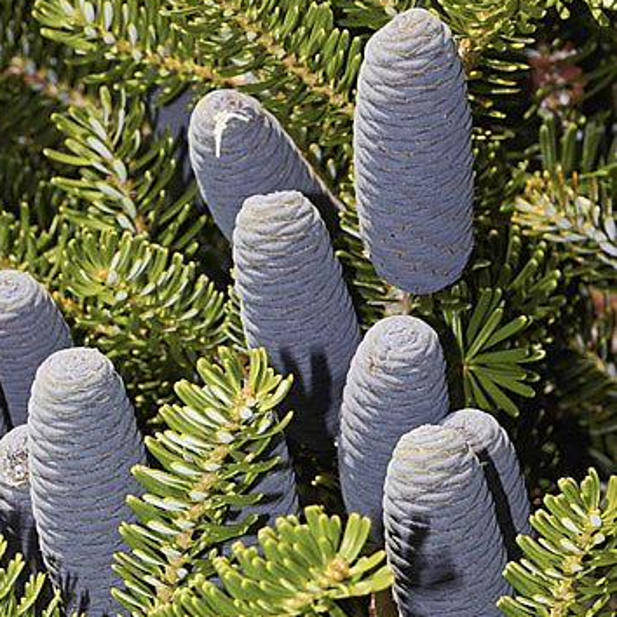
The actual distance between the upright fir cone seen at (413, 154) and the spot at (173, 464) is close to 10 centimetres.
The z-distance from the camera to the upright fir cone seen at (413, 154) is 47 centimetres.
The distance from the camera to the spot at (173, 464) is 43 centimetres.
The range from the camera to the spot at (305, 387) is 49 centimetres.
